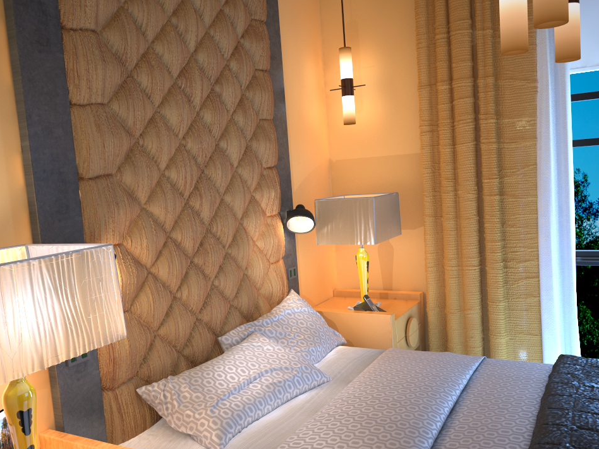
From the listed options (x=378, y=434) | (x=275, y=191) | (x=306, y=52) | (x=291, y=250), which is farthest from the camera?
(x=306, y=52)

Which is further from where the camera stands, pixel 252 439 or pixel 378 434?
pixel 252 439

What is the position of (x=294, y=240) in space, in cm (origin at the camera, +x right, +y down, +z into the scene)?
(-3, 11, 374)

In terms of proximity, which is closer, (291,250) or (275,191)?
(275,191)

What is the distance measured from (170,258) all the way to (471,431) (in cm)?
150

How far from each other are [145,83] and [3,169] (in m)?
0.76

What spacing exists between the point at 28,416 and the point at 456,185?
9.50 ft

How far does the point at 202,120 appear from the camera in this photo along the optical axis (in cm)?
290

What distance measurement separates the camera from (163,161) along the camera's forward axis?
262 centimetres

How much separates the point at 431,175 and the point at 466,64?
0.74 m

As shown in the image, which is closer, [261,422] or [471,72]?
[261,422]

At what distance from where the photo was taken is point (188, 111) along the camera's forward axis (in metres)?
2.76

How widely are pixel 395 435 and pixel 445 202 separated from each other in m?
1.97

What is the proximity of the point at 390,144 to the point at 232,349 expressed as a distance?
79.5 inches

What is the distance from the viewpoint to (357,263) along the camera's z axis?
12.4 feet

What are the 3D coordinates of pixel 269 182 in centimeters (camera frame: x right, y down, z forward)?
(-18, -25, 340)

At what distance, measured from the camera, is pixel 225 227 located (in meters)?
3.00

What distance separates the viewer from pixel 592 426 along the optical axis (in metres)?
2.02

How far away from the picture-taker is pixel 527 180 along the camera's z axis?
3.52m

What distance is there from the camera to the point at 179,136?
2.74 m

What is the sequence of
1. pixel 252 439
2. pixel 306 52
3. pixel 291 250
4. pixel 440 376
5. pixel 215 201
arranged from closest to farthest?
pixel 252 439 < pixel 440 376 < pixel 215 201 < pixel 291 250 < pixel 306 52

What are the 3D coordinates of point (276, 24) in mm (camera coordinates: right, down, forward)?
(-147, -1273, 3592)

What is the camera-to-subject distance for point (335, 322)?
3676mm
